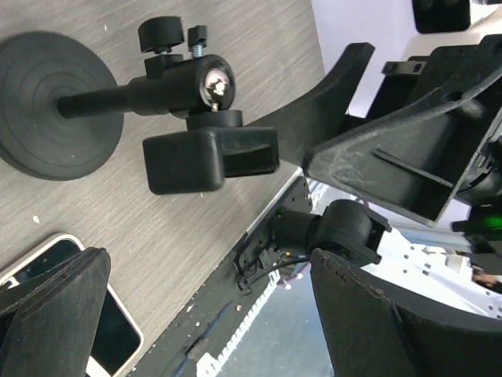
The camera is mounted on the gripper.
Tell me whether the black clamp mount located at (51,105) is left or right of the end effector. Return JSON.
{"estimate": "left"}

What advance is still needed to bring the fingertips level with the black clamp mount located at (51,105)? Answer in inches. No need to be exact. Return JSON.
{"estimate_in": 6}

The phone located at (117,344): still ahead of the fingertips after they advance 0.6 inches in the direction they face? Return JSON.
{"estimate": true}

